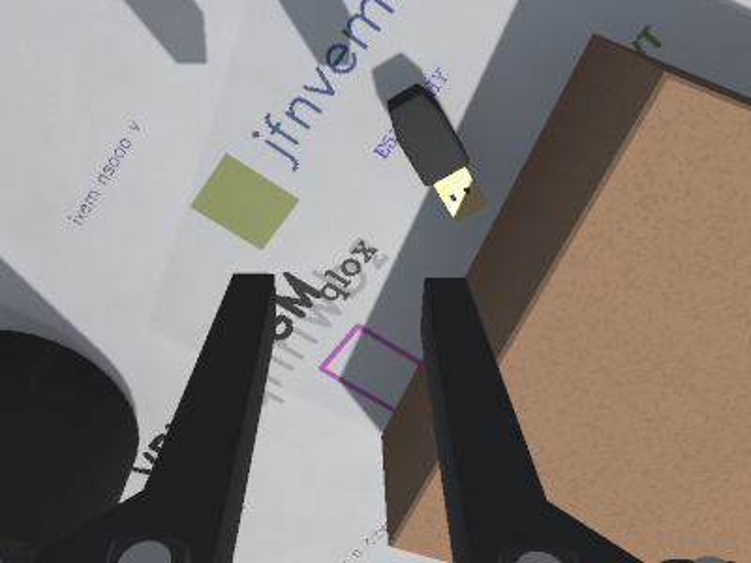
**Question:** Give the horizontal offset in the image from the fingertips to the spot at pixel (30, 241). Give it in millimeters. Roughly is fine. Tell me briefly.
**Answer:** 80 mm to the left or so.

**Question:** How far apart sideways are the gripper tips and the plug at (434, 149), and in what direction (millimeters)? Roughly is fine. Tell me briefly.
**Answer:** Around 18 mm to the right.

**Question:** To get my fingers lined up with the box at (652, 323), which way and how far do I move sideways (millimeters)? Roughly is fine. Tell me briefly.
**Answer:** Approximately 60 mm to the right.

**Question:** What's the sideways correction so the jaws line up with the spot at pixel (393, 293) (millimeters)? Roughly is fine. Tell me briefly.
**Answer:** Should be 11 mm to the right.

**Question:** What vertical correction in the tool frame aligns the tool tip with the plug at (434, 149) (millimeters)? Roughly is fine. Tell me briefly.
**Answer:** Should be 11 mm up.

